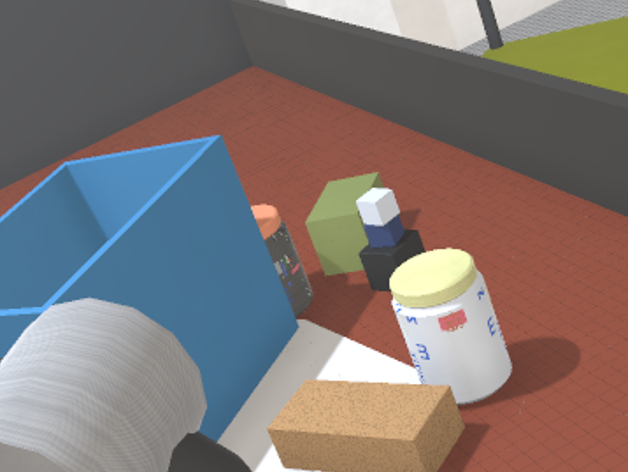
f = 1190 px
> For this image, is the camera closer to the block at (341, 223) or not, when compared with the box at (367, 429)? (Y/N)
N
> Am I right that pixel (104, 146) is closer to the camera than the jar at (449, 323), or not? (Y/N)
N
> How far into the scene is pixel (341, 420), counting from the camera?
958 millimeters
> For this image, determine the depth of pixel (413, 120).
1570 millimeters
